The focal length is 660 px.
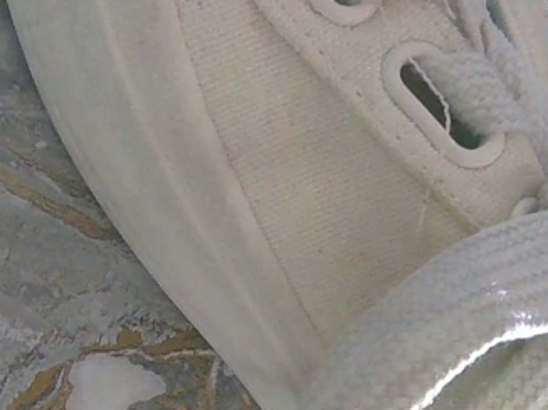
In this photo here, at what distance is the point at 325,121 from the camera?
0.11 meters

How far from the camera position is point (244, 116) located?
106mm

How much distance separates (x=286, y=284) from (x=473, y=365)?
0.04m

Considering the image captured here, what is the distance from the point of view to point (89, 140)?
0.12 metres

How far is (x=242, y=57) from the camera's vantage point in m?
0.10

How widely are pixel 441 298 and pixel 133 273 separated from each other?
0.259 ft

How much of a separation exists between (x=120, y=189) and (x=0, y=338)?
0.04 meters

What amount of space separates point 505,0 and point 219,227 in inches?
2.61

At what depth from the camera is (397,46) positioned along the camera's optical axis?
0.352 ft

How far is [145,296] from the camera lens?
0.14 meters

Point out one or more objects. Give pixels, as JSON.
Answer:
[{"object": "lace", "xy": [469, 315]}]

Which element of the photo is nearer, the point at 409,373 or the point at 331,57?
the point at 409,373

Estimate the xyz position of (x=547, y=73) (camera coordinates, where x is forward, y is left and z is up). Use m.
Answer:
(0.122, -0.050, 0.024)

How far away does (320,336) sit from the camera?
0.12 m

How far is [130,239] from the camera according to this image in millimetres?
137

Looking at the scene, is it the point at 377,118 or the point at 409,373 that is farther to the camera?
the point at 377,118

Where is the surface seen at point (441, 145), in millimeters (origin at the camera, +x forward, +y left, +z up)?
(106, -26, 9)

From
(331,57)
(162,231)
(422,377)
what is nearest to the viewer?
(422,377)
